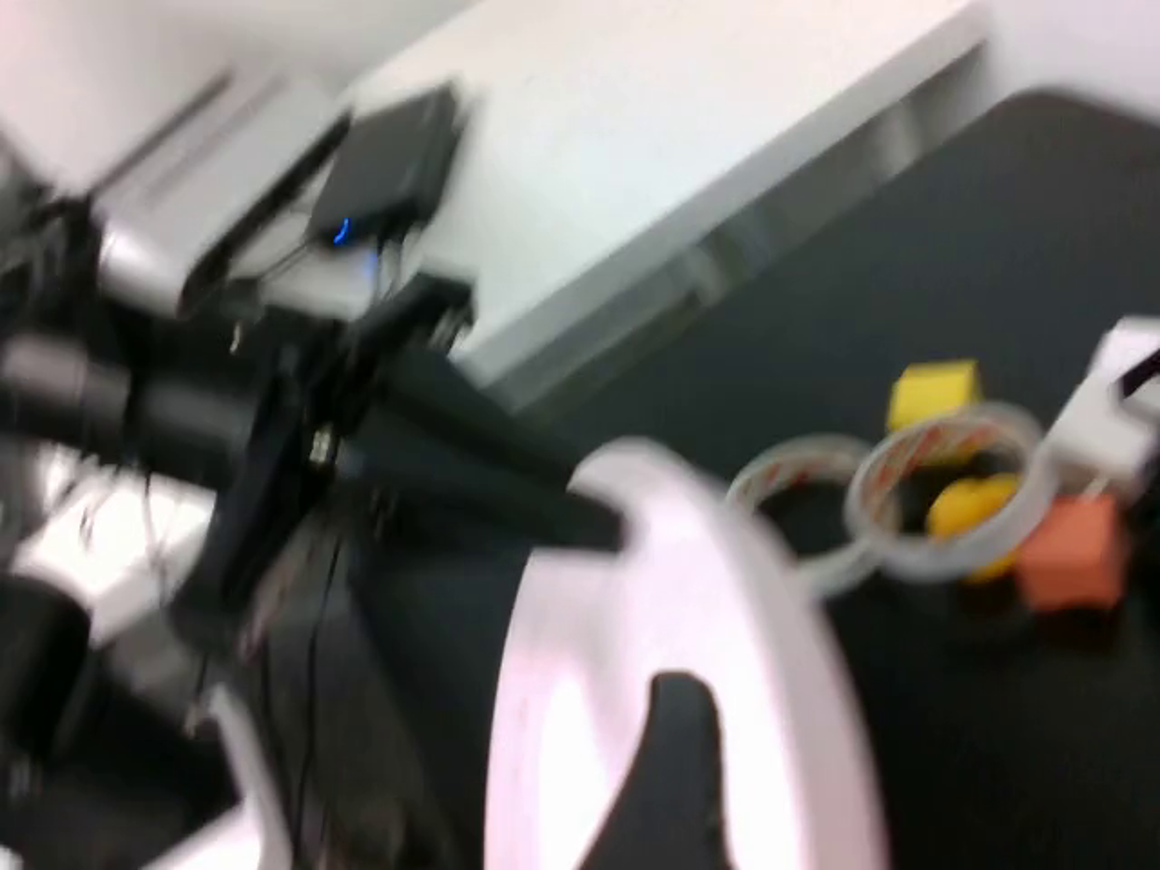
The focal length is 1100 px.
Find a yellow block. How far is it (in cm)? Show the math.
Location: (932, 388)
Edge pixels: (891, 401), (975, 373)
Size in pixels = √((975 - 891)² + (401 - 373)²) = 89 px
Actual size ≈ 4.4 cm
Depth = focal length × actual size / size in pixels = 1100 × 4.4 / 89 = 54.4 cm
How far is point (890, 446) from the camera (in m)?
0.56
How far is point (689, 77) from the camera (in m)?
0.93
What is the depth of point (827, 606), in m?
0.55
